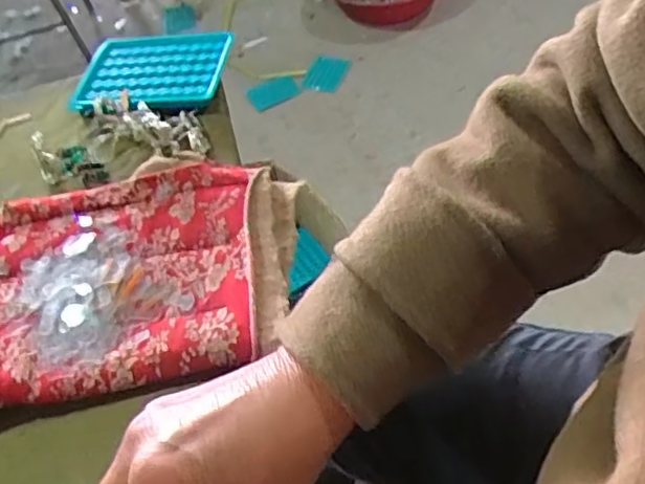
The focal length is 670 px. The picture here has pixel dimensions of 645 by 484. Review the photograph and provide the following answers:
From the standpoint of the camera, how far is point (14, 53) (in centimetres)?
187.2

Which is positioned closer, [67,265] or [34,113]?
[67,265]

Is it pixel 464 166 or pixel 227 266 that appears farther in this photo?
pixel 227 266

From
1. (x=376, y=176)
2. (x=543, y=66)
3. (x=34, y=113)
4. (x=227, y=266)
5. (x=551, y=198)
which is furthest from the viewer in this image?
(x=376, y=176)

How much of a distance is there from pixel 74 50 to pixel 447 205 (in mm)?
1857

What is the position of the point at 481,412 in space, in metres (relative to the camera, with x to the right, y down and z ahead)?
(0.102, 0.110, 0.430)

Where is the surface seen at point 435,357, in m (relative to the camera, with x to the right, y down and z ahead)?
(0.049, 0.051, 0.292)

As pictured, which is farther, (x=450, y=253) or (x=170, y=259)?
(x=170, y=259)

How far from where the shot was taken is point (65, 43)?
1.878 m

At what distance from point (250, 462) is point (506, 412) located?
0.714 feet

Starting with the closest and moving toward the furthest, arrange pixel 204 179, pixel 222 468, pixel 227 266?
pixel 222 468 → pixel 227 266 → pixel 204 179

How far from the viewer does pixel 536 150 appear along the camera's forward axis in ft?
0.989

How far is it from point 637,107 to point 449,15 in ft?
5.177

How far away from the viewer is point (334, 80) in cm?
169.0

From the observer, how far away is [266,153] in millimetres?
1548

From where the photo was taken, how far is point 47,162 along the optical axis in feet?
1.725

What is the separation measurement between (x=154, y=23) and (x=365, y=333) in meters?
1.787

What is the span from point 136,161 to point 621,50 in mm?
382

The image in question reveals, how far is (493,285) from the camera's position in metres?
0.294

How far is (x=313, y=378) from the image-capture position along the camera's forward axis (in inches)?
11.02

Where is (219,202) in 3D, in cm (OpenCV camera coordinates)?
(-7.1, -2.7, 45.9)

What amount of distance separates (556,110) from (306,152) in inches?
49.79

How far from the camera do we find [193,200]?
1.515ft
